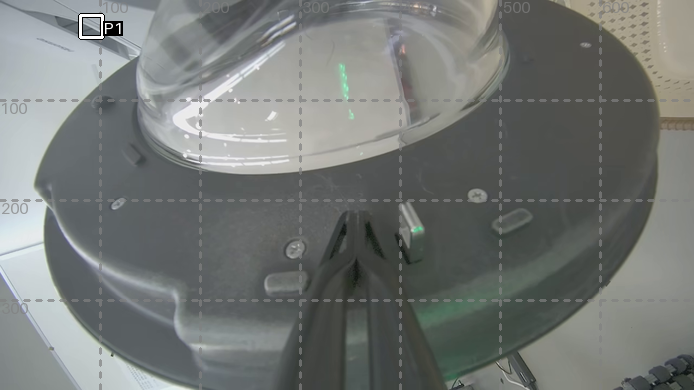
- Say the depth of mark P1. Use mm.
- Roughly 237 millimeters.
